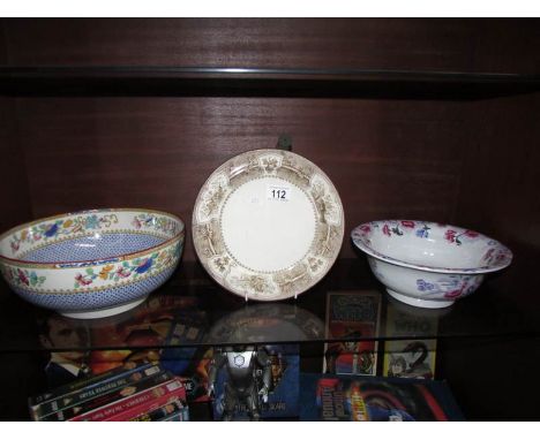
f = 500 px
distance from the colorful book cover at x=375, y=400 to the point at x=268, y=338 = 28.3cm.
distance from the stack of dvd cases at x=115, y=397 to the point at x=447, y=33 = 78.4cm.
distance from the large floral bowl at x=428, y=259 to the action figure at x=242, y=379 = 35.9cm.
